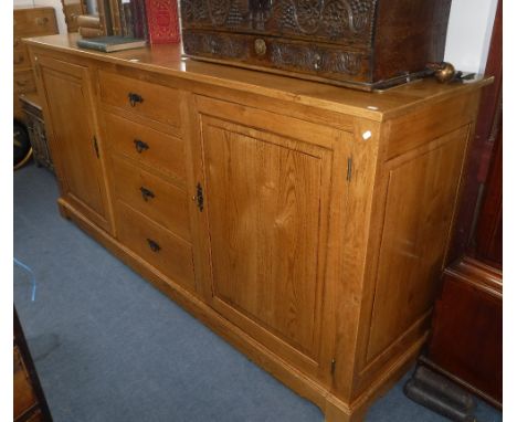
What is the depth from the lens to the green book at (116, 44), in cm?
174.7
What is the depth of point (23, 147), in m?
3.215
